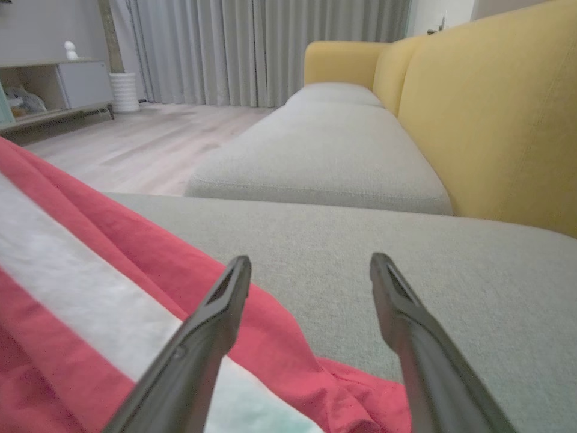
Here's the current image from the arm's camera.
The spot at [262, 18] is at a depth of 3.24 metres.
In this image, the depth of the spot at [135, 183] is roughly 1.48 metres.
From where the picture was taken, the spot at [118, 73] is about 3.00 metres away.
